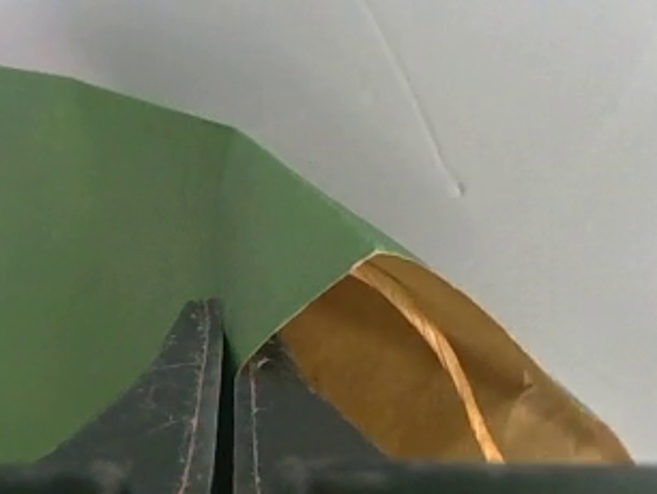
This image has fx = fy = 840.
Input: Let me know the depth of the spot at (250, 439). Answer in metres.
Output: 0.087 metres
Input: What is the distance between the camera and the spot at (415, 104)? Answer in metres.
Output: 0.289 metres
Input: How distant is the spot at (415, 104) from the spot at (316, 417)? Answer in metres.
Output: 0.208 metres
